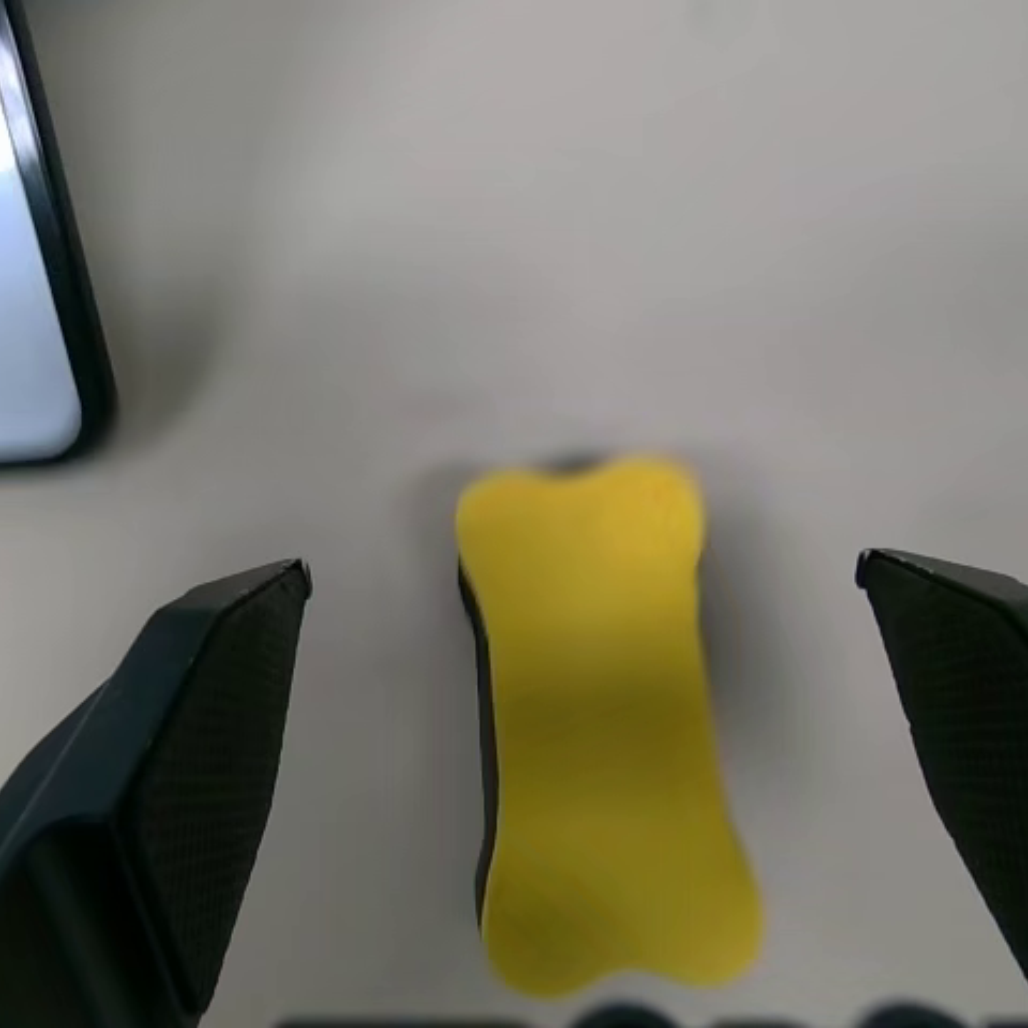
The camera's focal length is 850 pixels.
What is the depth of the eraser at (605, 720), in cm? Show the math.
Actual size ≈ 7.3 cm
Opposite edges: (588, 471), (624, 970)
Apparent size = √((624 - 588)² + (970 - 471)²) = 500 px
Depth = focal length · actual size / apparent size = 850 · 7.3 / 500 = 12.4 cm
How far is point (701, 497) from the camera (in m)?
0.15
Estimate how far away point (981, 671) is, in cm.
7.8
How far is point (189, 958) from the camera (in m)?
0.07
